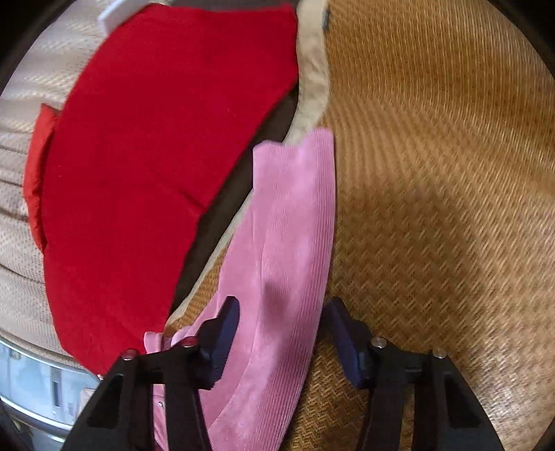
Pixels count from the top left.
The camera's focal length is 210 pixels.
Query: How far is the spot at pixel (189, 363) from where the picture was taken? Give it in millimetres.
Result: Maybe 72mm.
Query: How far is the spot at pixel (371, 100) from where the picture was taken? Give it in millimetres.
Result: Maybe 188mm.
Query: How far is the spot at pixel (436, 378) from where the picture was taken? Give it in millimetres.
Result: Maybe 51mm.
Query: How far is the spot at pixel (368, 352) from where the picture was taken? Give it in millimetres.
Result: Maybe 75mm.
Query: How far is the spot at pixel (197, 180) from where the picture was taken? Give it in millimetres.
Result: Maybe 305mm.
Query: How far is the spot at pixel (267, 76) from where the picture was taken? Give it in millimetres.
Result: Maybe 262mm.
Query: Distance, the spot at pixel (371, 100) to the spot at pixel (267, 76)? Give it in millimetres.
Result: I get 174mm.
